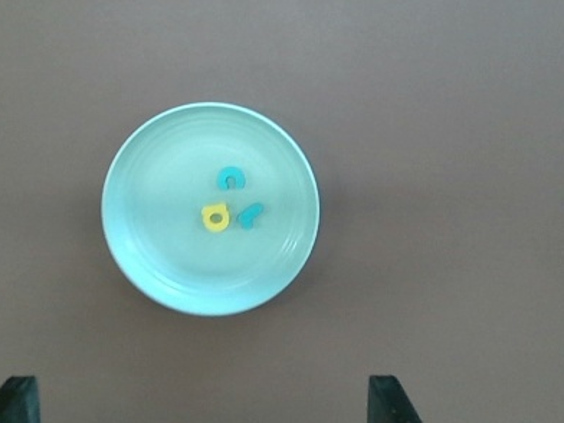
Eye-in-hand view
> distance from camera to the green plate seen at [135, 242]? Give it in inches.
Approximately 20.5 in
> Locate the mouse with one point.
Mouse not visible
